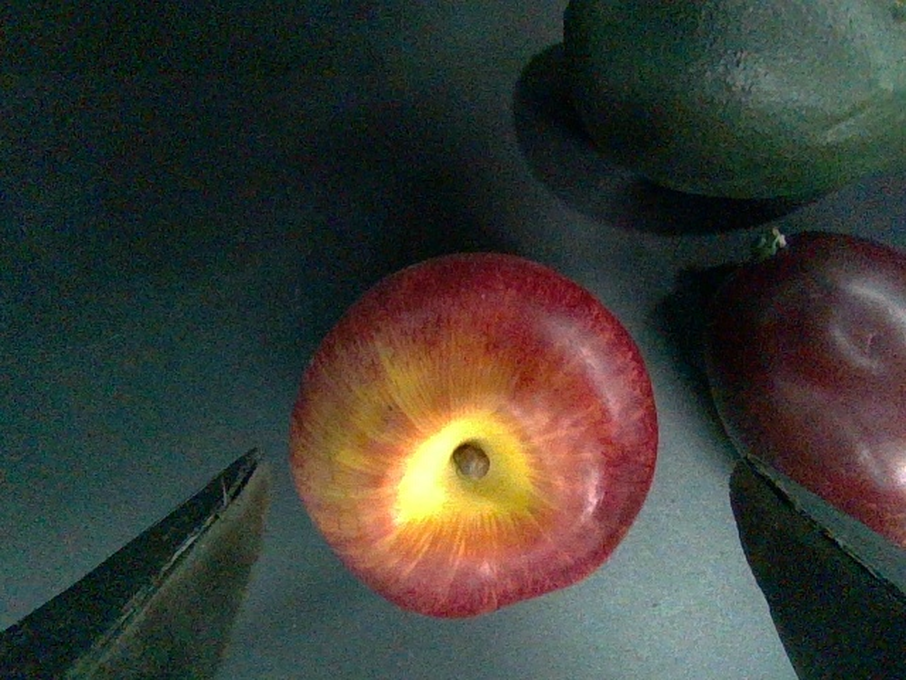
Pushing the maroon fruit @ (821, 384) rightward: does that bring it nearer the image centre? Format: JSON Answer: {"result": "no"}
In this frame rotated by 180 degrees, is the maroon fruit @ (821, 384) to the left or right of the apple @ (474, 432)? Format: JSON Answer: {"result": "left"}
If a detector's box for the apple @ (474, 432) landed squarely on the green fruit @ (736, 85), is the box displaced to the right or left of where it belongs? Format: JSON Answer: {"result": "right"}
If a tool sits on the right side of the green fruit @ (736, 85) in the camera's view and pushes it sideways, will the green fruit @ (736, 85) move away from the gripper? Format: JSON Answer: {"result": "no"}
